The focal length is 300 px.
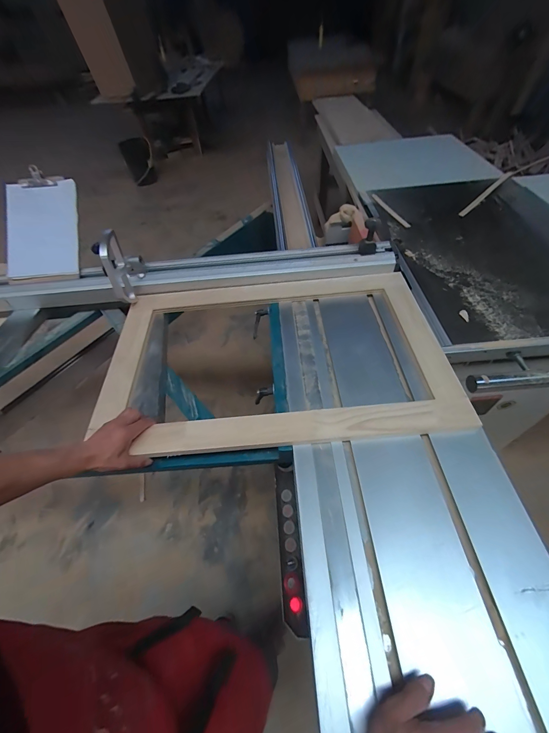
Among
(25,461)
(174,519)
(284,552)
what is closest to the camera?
(25,461)

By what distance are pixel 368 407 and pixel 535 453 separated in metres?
1.42

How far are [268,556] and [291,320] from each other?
3.264ft

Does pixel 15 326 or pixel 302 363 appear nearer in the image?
pixel 302 363

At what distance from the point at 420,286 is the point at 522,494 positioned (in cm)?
120.1

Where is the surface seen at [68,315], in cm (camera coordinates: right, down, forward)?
(-66.8, -16.6, 97.3)

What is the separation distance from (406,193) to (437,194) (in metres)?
0.12

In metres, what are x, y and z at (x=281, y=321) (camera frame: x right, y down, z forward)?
(0.019, -0.126, 0.840)

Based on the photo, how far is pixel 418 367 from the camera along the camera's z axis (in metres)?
0.73

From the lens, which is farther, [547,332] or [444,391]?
[547,332]

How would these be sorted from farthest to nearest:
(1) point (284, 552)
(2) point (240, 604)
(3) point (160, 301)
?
1. (2) point (240, 604)
2. (3) point (160, 301)
3. (1) point (284, 552)

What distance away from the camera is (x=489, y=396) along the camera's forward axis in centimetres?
104.2

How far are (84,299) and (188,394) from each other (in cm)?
48.6

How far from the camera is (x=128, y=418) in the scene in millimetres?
620

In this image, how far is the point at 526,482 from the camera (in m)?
1.40

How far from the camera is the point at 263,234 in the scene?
180.6cm

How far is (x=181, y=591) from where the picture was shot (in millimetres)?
1191

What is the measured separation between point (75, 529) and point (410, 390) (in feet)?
4.94

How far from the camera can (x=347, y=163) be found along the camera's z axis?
1.66m

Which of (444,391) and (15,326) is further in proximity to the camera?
(15,326)

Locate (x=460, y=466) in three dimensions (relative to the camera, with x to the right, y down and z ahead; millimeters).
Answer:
(370, 198, 596)

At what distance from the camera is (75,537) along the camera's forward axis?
4.282ft

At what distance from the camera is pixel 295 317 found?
0.85 meters
